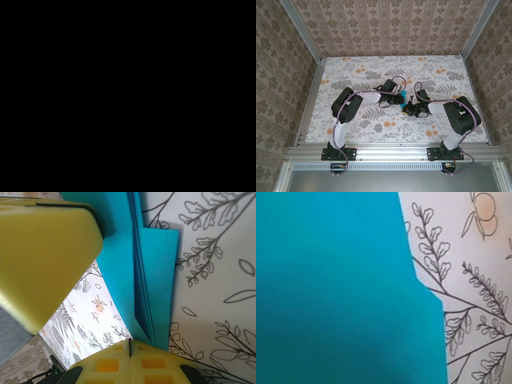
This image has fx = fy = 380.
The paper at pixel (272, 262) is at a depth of 7.6 cm.
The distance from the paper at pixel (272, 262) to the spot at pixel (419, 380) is 4.8 cm.
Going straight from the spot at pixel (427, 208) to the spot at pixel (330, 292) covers 3.9 cm.
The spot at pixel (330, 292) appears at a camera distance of 8.3 cm.
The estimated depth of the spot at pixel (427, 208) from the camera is 10.4 cm.
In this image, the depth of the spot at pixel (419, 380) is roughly 9.8 cm.
